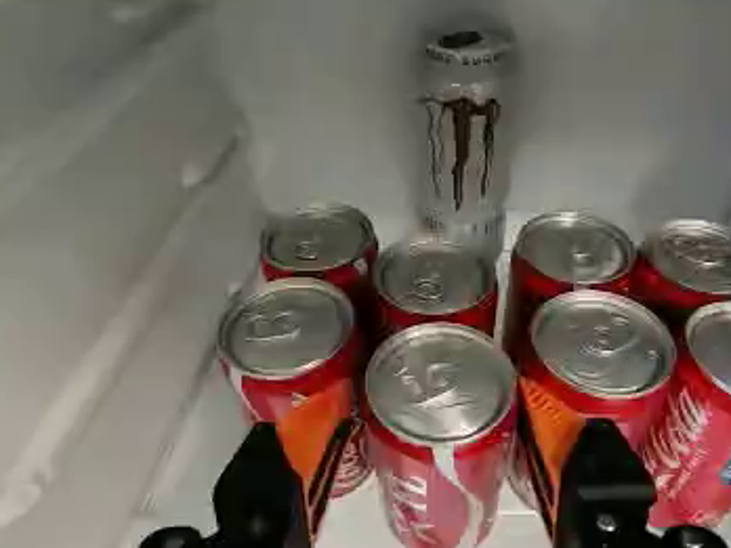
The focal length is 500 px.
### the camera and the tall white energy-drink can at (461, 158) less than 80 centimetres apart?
Yes.

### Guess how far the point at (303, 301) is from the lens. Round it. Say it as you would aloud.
Twenty-one centimetres.

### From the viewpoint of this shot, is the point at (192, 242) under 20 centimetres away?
No.

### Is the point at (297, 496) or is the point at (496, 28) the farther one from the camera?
The point at (496, 28).

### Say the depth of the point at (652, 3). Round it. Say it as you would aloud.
Thirty centimetres.

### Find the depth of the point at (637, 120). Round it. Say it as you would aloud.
Thirty-four centimetres.

